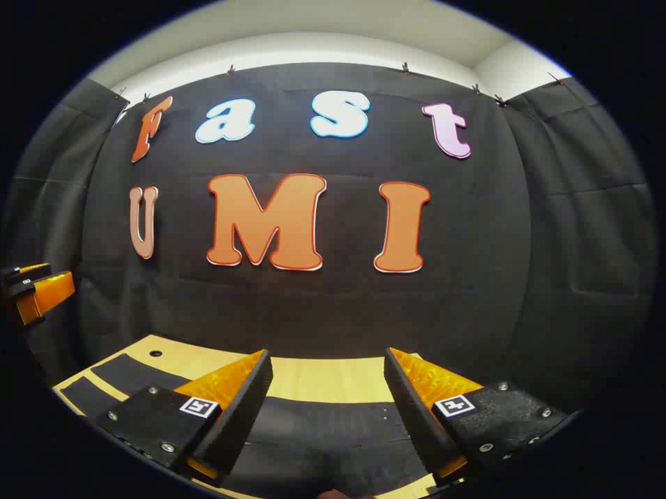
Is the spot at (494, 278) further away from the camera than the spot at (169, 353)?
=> Yes
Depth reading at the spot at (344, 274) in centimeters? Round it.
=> 69 cm
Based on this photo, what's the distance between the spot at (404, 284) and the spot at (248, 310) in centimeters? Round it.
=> 54 cm
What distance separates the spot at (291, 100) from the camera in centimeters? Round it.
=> 63 cm
